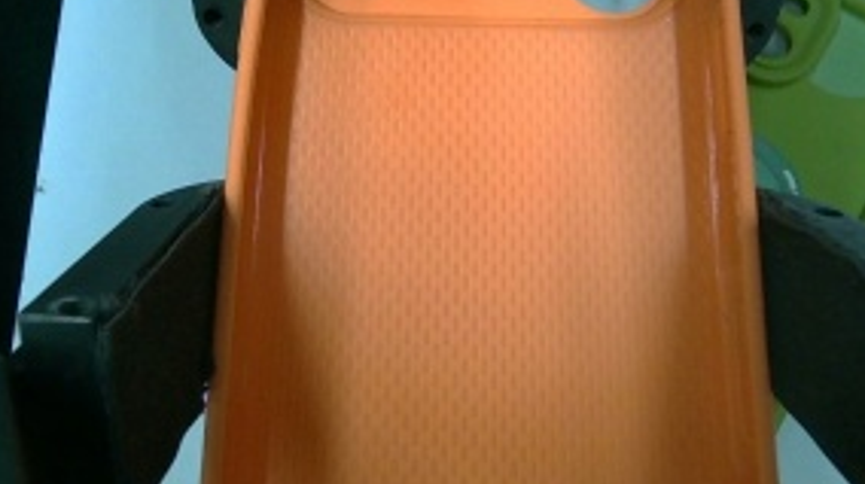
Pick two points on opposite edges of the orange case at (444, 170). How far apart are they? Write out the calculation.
Real size ≈ 6.6 cm
Endpoints: (229, 170), (750, 170)
Size in pixels = 750 − 229 = 521 px
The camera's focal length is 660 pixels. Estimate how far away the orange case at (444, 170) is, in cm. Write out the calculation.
Distance = focal length × real size / size in pixels = 660 × 6.6 / 521 = 8.4 cm
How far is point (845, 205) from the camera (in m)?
0.175
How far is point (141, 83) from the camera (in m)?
0.194
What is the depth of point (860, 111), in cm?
18.1
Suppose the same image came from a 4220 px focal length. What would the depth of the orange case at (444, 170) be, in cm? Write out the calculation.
Distance = focal length × real size / size in pixels = 4220 × 6.6 / 521 = 53.5 cm
